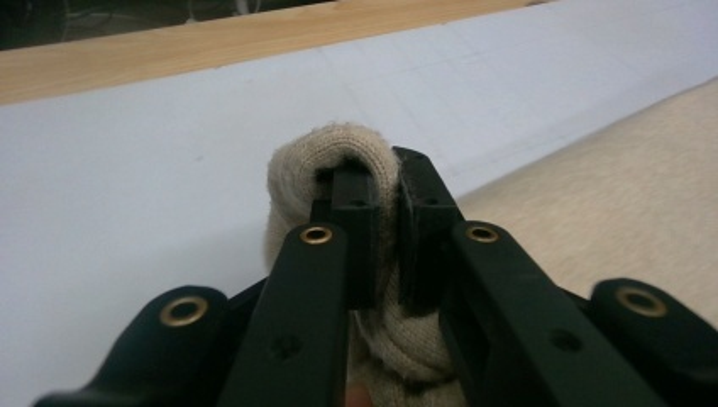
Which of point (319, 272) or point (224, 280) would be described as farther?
point (224, 280)

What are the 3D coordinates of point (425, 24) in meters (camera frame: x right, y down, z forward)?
(0.061, -0.163, 0.333)

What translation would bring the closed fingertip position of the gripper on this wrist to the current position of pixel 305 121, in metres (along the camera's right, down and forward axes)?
(-0.040, -0.050, 0.136)

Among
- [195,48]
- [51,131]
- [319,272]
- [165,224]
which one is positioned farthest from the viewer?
[195,48]

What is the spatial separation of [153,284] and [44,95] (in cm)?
16.6

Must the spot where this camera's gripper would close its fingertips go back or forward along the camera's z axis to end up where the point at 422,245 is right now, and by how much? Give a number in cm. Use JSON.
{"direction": "back", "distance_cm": 2.3}

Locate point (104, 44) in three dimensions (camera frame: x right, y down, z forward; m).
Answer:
(-0.200, -0.125, 0.286)

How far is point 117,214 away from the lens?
0.629 ft

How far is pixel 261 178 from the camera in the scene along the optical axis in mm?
213

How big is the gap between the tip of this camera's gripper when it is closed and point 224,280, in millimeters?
105

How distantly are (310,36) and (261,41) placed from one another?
41mm

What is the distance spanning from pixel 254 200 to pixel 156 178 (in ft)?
0.19

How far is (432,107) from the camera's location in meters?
0.26

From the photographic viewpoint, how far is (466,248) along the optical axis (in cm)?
7.5

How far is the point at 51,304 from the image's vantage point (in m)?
0.16

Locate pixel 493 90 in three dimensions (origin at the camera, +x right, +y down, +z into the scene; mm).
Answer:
(100, -85, 274)

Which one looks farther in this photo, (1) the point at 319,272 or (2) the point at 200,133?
(2) the point at 200,133

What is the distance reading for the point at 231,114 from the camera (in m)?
0.24

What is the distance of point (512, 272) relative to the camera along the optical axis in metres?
0.07

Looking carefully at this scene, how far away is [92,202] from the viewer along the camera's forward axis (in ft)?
0.64

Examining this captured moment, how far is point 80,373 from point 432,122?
22.9 cm

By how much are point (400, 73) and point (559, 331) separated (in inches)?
10.07

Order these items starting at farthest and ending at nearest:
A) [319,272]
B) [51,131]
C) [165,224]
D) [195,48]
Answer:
[195,48] > [51,131] > [165,224] > [319,272]

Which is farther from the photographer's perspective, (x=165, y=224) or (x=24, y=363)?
(x=165, y=224)

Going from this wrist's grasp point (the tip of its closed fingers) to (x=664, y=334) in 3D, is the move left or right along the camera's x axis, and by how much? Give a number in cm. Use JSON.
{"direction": "right", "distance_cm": 4.2}

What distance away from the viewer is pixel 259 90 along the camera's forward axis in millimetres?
257

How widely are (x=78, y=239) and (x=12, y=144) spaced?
85 mm
